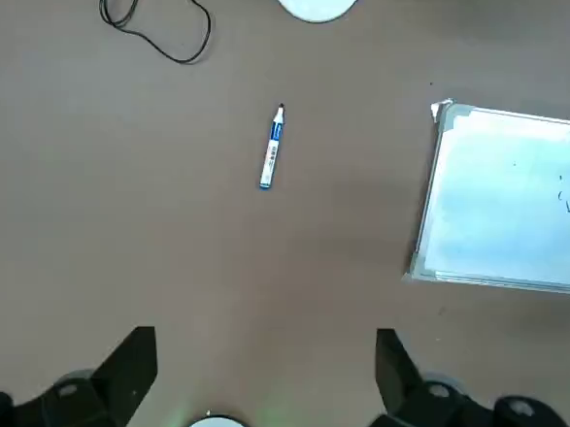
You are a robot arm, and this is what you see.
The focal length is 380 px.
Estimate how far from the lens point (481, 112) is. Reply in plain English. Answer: The camera is separated from point (481, 112) by 59.0 cm.
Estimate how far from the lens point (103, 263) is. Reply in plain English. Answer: The camera is separated from point (103, 263) by 63.3 cm.
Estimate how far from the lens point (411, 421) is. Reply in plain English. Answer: The camera is separated from point (411, 421) by 8.0 cm.
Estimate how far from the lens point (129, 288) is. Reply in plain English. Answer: The camera is separated from point (129, 288) by 64.4 cm.
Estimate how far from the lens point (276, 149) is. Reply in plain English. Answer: The camera is separated from point (276, 149) by 59.6 cm.
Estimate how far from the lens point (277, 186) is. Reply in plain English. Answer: The camera is separated from point (277, 186) by 61.7 cm.
